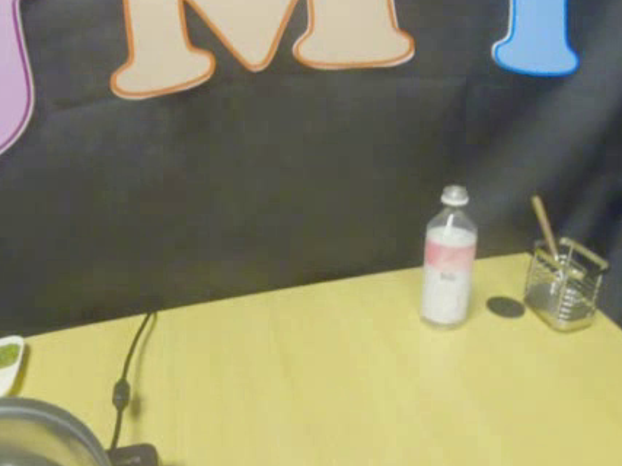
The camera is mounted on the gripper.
- sensor-to-surface at (214,197) distance: 62.3 centimetres
- measured depth of the surface at (564,280): 55.1 centimetres
- the surface at (564,430) camera range: 40.0 centimetres
